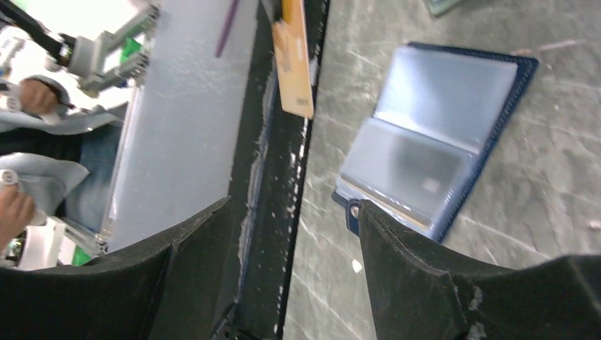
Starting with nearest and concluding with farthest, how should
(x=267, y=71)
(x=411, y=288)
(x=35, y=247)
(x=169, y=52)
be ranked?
(x=411, y=288)
(x=267, y=71)
(x=169, y=52)
(x=35, y=247)

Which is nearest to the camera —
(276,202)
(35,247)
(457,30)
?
(457,30)

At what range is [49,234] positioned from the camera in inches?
31.68

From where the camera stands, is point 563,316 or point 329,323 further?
point 329,323

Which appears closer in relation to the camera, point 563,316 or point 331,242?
point 563,316

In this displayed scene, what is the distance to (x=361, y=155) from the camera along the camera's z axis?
0.264 m

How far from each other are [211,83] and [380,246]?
17.52 inches

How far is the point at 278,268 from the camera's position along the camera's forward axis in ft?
1.053

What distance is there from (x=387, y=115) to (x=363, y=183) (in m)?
0.061

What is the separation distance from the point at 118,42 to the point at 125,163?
1.314ft

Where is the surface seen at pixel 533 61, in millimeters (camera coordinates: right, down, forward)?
(148, -70, 198)

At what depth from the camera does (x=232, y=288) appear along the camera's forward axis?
1.162ft

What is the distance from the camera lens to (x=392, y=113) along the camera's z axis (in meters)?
0.258

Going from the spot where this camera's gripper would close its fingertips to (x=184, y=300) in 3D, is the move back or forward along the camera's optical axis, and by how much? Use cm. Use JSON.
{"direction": "back", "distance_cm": 5.8}

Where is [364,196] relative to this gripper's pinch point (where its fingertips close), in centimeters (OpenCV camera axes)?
(5.4, 0.4, 10.4)

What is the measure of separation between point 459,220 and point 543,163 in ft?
0.207

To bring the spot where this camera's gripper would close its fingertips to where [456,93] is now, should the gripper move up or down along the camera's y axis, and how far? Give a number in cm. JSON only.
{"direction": "up", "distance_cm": 7.2}

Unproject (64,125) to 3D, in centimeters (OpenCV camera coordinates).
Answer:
(-72.0, -13.0, 90.9)

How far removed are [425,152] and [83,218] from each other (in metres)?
1.000

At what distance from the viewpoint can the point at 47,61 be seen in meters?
0.844

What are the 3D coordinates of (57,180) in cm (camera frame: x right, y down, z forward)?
(-73.1, 3.7, 89.5)

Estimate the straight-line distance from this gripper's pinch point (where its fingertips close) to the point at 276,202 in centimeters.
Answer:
19.7

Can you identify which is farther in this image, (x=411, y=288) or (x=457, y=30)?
(x=457, y=30)

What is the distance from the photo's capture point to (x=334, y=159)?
0.992ft

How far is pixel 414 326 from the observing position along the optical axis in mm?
73

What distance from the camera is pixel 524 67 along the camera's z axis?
0.198m

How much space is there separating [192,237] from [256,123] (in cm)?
30.0
